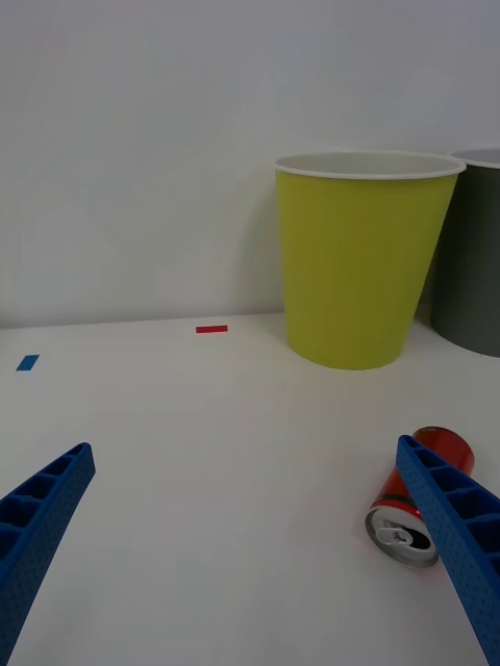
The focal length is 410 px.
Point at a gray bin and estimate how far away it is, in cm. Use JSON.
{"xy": [466, 302], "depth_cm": 51.5}
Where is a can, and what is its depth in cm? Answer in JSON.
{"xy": [393, 518], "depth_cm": 28.2}
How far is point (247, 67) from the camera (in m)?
0.484
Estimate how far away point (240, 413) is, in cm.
43.8
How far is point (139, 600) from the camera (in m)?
0.269
